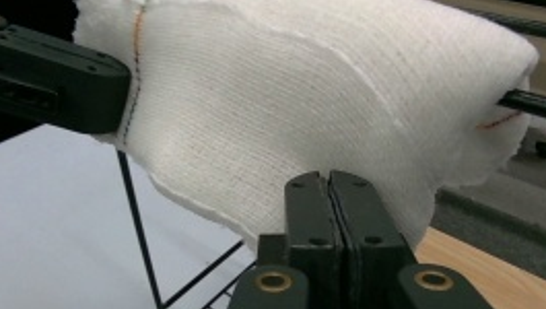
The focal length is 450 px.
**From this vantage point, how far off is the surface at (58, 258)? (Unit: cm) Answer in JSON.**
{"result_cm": 41.1}

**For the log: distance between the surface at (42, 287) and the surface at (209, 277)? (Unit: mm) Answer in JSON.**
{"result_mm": 143}

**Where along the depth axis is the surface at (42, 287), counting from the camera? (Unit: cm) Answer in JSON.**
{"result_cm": 38.4}

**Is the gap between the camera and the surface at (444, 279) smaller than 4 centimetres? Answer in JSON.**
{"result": false}

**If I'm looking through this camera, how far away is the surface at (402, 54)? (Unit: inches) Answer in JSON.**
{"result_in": 4.6}

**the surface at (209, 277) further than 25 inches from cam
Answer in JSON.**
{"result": false}

